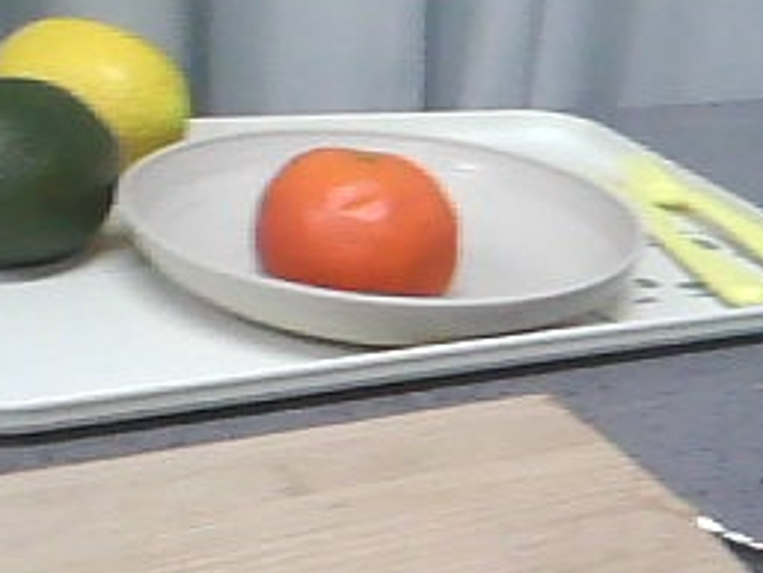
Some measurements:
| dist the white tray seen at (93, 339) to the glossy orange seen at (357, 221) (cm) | 9.6 |
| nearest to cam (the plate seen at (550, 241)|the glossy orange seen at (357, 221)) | glossy orange |
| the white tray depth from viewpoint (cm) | 48.1 |
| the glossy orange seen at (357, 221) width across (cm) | 6.6 |
